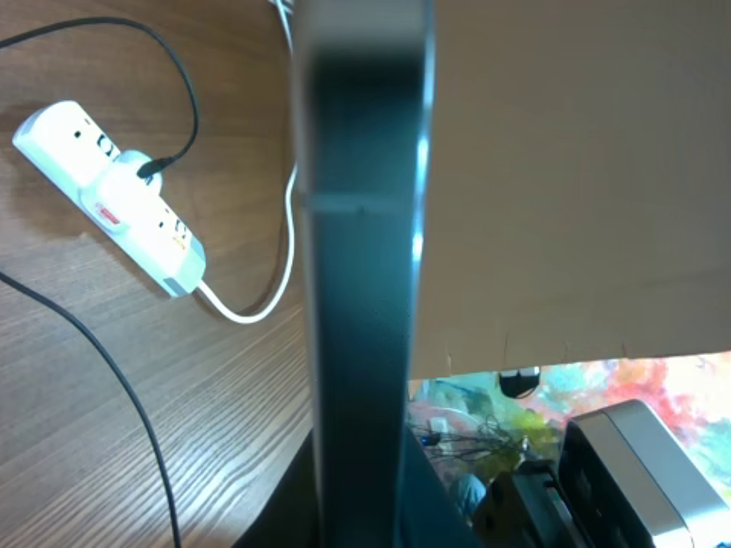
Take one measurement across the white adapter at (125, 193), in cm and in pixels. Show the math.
True size ≈ 20.3 cm
Opposite edges: (39, 111), (203, 268)
Size in the image = √((203 − 39)² + (268 − 111)²) = 227 px
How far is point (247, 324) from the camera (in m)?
0.62
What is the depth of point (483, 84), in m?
0.85
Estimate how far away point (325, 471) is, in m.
0.06
